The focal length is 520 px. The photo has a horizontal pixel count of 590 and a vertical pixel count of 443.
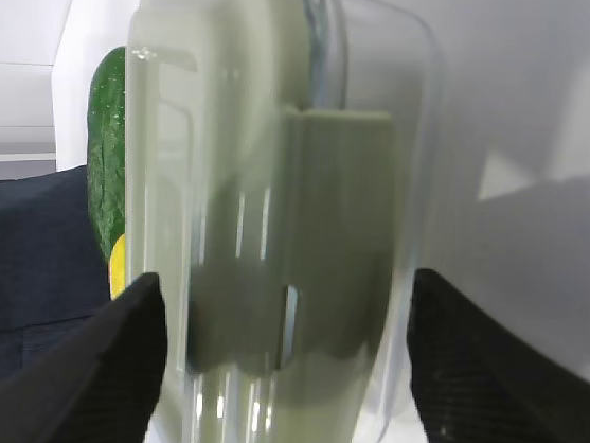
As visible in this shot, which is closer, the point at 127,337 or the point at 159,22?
the point at 127,337

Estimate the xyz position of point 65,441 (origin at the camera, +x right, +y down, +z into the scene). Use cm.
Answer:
(-3.0, 2.9, 6.9)

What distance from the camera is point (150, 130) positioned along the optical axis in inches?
5.72

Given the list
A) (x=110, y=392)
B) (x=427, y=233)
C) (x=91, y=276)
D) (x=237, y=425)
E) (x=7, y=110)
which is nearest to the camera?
(x=110, y=392)

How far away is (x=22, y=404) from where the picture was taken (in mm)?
70

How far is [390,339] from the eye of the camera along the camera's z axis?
0.15 metres

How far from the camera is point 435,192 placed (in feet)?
0.44

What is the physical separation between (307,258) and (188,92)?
0.156 feet

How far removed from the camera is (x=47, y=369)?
7.9cm

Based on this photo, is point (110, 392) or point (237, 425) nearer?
point (110, 392)

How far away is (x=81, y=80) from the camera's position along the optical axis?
0.65 metres

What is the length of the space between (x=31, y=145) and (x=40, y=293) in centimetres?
121.6

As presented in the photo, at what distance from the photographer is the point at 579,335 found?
104 mm

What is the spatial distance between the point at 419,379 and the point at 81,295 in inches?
14.09

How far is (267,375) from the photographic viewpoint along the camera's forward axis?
0.344 ft

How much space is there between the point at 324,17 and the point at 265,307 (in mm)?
55

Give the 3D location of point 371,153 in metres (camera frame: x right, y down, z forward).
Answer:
(0.014, -0.013, 0.097)
